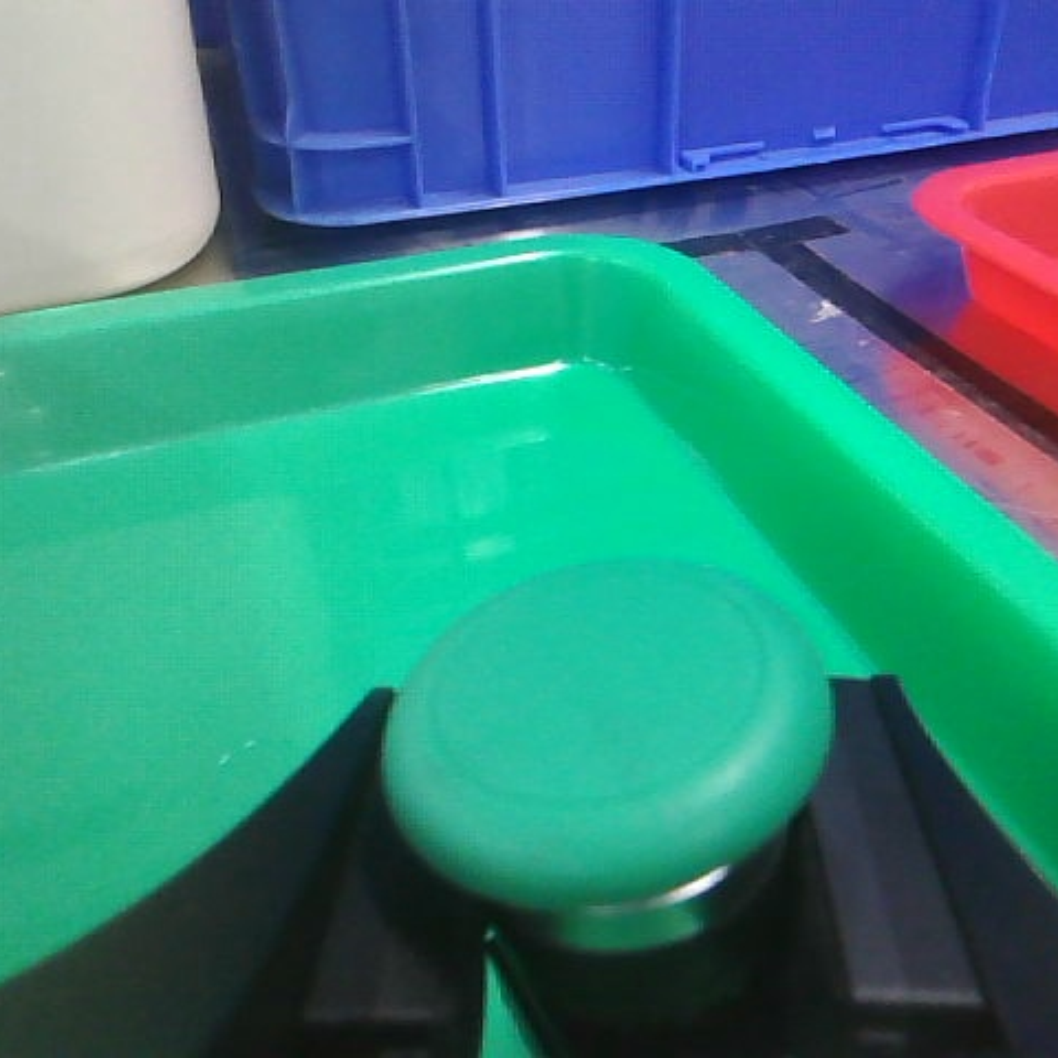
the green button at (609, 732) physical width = 4 cm
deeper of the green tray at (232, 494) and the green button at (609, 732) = the green tray
